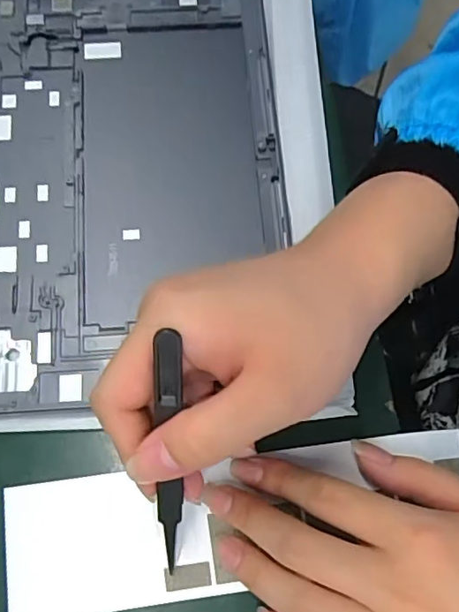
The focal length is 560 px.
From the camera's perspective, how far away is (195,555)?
0.236m

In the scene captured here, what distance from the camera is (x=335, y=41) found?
718 millimetres

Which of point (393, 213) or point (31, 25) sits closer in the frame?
point (393, 213)

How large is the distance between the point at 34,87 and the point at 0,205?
75mm

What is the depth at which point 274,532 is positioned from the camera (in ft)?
0.700

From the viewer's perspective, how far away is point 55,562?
0.231m

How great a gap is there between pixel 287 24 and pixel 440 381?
0.238 meters

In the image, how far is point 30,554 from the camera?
0.232 m

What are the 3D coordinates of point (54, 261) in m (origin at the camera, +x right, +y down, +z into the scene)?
(-0.088, -0.021, 0.285)

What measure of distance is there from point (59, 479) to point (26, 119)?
197 mm

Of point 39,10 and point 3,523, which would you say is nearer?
point 3,523

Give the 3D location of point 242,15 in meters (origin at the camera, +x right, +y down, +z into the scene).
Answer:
(0.006, -0.163, 0.346)

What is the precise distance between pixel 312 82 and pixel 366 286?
0.545ft

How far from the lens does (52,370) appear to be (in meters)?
0.261

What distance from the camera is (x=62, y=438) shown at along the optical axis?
25.1 centimetres

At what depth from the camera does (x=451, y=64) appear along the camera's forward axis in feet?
0.882

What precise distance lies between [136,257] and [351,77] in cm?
57.7

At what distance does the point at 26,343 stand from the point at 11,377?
0.058 feet

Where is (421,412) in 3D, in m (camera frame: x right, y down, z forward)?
(0.126, 0.072, 0.368)

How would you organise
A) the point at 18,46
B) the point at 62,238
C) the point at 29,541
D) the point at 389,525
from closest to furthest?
the point at 389,525
the point at 29,541
the point at 62,238
the point at 18,46

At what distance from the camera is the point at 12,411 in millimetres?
251

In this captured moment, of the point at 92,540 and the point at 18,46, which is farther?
the point at 18,46

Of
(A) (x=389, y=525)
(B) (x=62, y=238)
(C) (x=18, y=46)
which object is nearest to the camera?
(A) (x=389, y=525)
